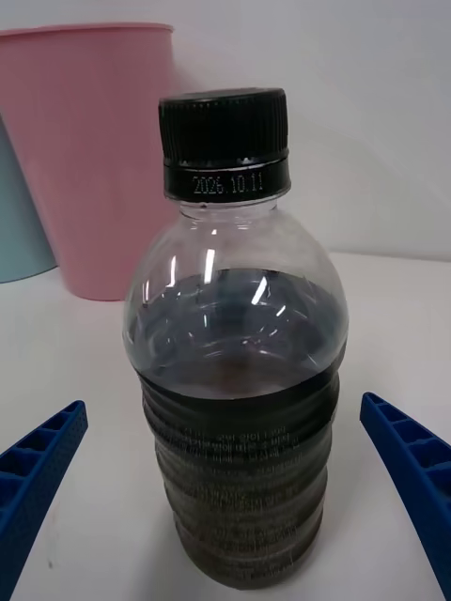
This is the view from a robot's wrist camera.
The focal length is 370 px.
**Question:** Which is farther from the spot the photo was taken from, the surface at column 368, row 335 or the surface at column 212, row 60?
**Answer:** surface at column 212, row 60

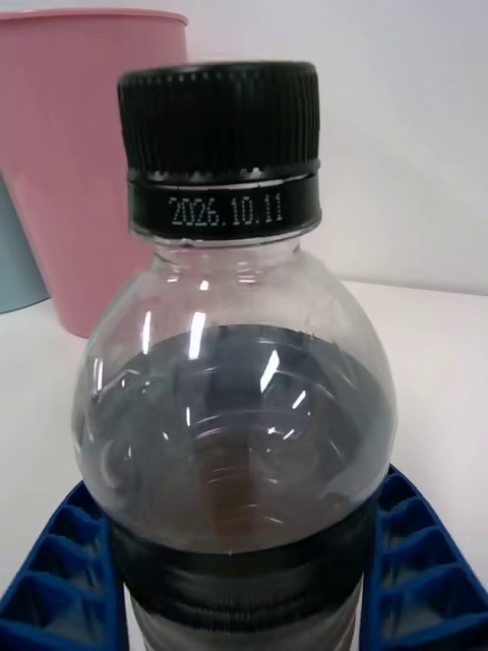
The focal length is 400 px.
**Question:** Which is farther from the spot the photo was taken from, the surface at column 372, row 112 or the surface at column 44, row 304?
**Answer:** surface at column 44, row 304

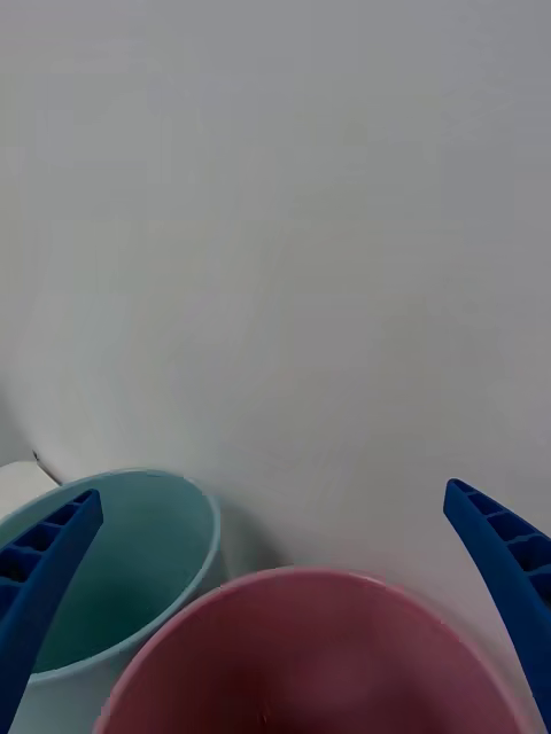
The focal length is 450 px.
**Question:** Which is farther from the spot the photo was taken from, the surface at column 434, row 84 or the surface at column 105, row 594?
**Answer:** surface at column 105, row 594

